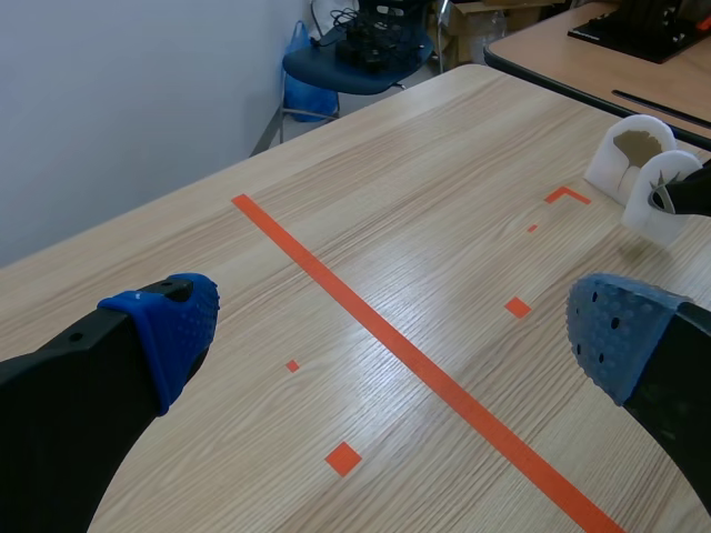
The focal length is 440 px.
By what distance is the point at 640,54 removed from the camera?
825 mm

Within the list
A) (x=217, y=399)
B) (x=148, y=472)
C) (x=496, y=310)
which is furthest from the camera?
(x=496, y=310)

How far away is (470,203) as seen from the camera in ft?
1.73

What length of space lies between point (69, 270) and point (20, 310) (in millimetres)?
58

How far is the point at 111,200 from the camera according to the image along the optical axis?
3.435 feet

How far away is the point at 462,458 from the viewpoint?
32.6cm

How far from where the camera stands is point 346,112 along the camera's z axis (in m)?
2.08

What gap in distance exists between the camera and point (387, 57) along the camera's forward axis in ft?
5.23

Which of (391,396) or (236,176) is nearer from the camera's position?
(391,396)

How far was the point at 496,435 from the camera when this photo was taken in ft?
1.11

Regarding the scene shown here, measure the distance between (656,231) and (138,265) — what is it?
541 mm

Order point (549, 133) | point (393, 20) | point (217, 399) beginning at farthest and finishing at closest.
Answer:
point (393, 20) > point (549, 133) > point (217, 399)

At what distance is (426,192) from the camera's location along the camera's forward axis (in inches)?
21.33

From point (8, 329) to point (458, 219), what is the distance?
0.47 meters

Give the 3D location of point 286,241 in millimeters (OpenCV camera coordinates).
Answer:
(-81, -37, 484)

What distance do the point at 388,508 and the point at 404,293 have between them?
0.20 m

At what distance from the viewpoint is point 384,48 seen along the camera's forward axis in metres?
1.60

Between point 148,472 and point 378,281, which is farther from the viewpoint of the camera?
point 378,281

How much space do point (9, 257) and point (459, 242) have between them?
86.4 cm

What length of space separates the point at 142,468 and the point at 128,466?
1.1 centimetres

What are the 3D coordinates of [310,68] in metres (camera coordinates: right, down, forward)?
(-0.182, -0.770, 1.620)

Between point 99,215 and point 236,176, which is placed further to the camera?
point 99,215

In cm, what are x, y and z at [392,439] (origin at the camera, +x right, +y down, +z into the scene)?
(2.6, 12.7, 33.6)
